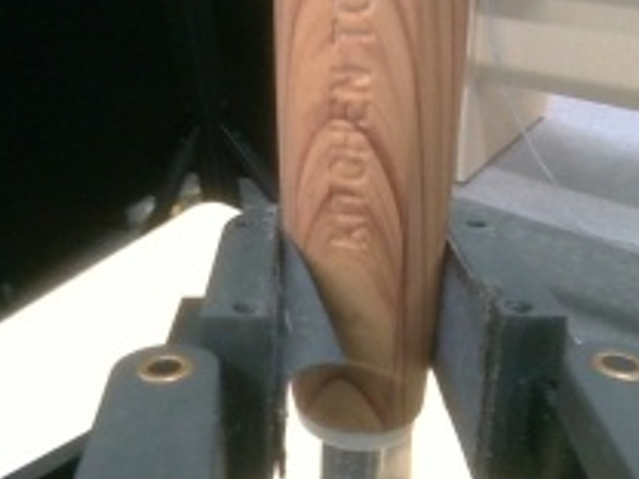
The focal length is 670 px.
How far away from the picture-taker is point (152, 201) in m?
1.54

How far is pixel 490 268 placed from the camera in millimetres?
84

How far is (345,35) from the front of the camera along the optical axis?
0.08 meters

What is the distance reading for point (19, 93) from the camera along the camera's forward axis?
3.908 feet

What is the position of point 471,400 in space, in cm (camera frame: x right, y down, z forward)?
(1.8, 1.9, 8.2)

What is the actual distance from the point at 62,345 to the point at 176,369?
0.51 metres

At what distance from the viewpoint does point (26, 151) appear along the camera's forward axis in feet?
4.09

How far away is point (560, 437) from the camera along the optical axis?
0.241ft

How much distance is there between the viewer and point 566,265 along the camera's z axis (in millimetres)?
1519

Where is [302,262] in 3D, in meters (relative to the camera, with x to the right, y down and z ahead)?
(-0.002, 0.003, 0.092)

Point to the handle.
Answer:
(373,124)

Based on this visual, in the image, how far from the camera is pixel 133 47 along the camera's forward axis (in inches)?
52.83

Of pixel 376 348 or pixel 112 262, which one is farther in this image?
pixel 112 262

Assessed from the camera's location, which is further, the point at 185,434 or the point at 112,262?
the point at 112,262

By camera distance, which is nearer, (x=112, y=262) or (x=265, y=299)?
(x=265, y=299)

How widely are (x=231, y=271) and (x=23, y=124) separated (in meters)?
1.27

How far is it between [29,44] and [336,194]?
125.2cm

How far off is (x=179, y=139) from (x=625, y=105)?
98.6cm
